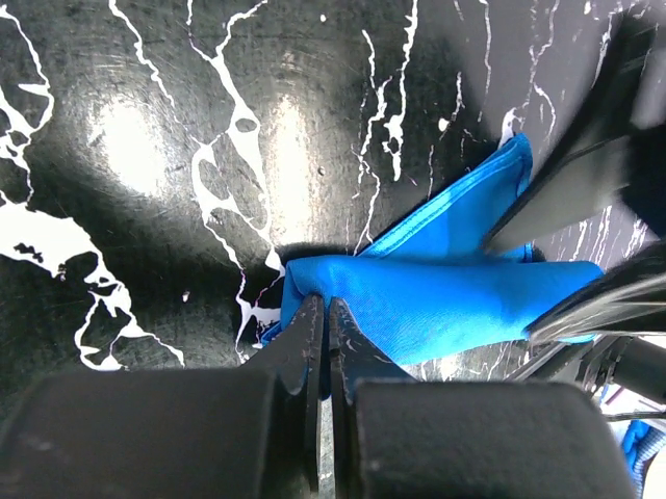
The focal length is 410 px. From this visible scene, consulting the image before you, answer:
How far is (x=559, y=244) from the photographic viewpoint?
1.009ft

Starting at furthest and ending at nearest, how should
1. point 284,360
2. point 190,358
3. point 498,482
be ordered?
point 190,358, point 284,360, point 498,482

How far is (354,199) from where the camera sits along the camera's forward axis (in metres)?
0.162

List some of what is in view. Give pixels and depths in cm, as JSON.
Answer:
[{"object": "napkin", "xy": [447, 296], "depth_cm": 18.0}]

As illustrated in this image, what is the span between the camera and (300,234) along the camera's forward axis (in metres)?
0.151

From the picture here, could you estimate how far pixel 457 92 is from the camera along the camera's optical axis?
18.2 cm

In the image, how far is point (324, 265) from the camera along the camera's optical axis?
0.146m

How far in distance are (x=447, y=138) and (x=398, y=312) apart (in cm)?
8.5

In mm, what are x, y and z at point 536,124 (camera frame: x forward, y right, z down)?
(234, 117, -75)

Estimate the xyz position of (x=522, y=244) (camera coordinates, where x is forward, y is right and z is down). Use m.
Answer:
(0.226, 0.105, -0.005)

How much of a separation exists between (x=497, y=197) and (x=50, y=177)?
0.198m

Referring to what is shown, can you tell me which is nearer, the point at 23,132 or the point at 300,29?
the point at 23,132

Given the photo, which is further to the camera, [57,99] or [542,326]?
[542,326]

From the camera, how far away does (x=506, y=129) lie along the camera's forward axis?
216 millimetres

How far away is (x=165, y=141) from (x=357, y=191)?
0.247ft

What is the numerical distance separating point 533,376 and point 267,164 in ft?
1.081

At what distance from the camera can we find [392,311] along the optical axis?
0.161 m

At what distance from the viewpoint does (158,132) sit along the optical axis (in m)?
0.110
